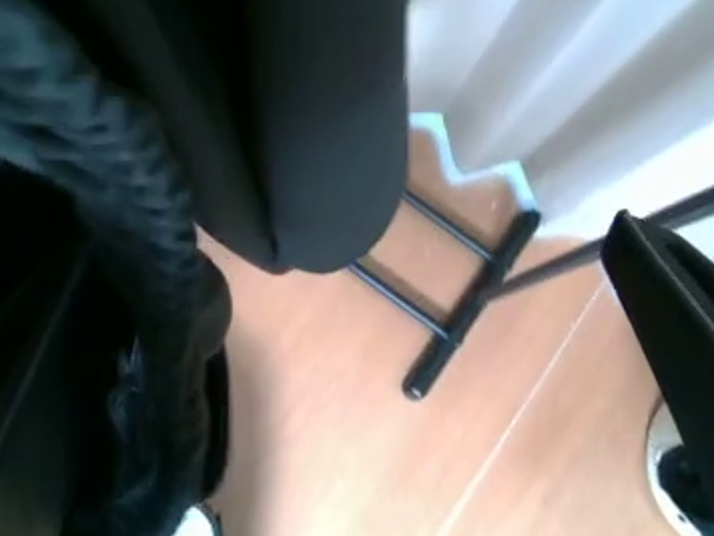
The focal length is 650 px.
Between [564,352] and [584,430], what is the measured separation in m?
0.137

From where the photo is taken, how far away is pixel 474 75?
3.301ft

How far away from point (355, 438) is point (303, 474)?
103 millimetres

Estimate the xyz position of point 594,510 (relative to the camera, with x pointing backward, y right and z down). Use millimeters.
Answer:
(-1108, 400, 411)

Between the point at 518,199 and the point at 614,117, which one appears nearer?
the point at 614,117

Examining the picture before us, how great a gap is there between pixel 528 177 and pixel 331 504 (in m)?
0.662

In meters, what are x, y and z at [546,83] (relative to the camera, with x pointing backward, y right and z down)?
(-0.869, 0.251, -0.246)

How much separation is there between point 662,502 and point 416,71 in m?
0.818

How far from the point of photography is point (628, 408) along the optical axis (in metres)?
1.156

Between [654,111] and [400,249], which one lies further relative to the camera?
[400,249]

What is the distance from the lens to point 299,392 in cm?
106.9

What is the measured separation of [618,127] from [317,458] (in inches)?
26.47

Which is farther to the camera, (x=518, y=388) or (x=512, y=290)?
(x=518, y=388)

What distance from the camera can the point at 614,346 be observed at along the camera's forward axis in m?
1.175

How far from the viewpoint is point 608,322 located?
118.3 cm

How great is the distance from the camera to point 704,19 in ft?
2.275

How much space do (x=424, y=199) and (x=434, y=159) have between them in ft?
0.271

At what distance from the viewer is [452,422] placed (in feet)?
3.602

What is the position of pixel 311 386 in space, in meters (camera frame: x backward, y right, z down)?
(-1.075, -0.077, 0.198)

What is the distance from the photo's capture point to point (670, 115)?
0.775 meters

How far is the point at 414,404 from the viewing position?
3.591ft
